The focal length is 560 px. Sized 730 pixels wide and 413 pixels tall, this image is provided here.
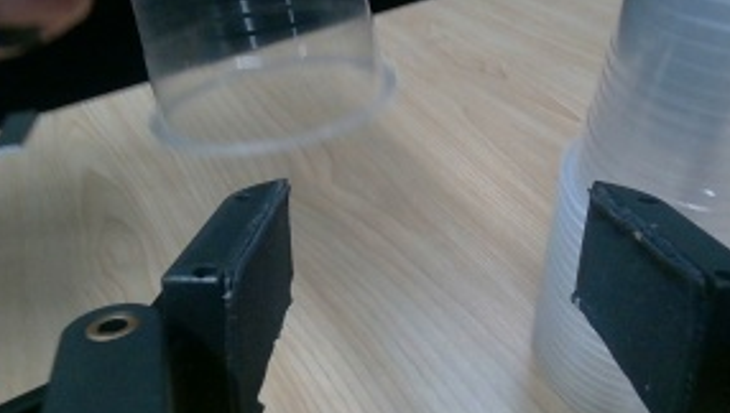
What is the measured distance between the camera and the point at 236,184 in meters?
0.33

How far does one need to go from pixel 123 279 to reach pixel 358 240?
0.385 ft

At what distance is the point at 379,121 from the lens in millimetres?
368

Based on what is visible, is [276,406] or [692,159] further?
[276,406]

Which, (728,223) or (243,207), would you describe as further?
(728,223)

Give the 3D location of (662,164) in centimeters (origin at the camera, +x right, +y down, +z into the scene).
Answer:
(7.3, -1.0, 13.3)

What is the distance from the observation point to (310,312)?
251 mm

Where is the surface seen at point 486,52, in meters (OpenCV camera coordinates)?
(0.096, -0.122, 0.434)

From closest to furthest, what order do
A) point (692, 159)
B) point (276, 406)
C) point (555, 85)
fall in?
point (692, 159), point (276, 406), point (555, 85)

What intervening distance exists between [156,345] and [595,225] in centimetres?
7.4

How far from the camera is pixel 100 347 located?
0.07 metres

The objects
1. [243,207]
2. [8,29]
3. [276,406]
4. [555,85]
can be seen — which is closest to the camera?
[243,207]

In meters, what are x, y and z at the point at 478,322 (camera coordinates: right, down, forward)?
(0.049, 0.050, 0.239)

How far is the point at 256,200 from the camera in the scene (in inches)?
3.78

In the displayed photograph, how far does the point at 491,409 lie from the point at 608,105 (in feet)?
0.40

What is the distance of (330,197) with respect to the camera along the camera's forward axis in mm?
312

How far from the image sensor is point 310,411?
0.21m

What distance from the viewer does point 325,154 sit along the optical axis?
0.34 m

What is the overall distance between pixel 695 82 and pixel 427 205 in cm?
18.6

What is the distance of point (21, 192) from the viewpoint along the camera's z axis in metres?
0.34

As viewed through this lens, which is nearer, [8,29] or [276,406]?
[8,29]

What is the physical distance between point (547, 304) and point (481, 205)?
10.4cm

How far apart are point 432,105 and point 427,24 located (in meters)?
0.14
